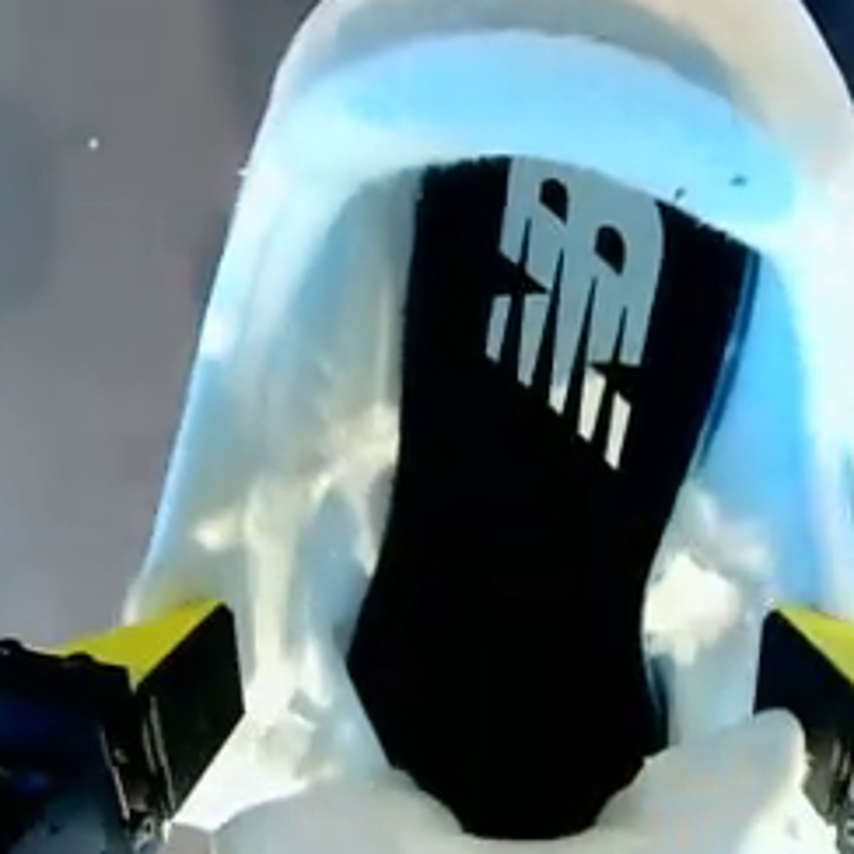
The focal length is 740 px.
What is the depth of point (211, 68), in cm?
16.1
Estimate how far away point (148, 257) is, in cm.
17.6
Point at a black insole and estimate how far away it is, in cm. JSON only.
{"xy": [502, 246], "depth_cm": 12.6}
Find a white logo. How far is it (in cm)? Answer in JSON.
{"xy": [582, 232], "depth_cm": 12.3}
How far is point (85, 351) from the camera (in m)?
0.186
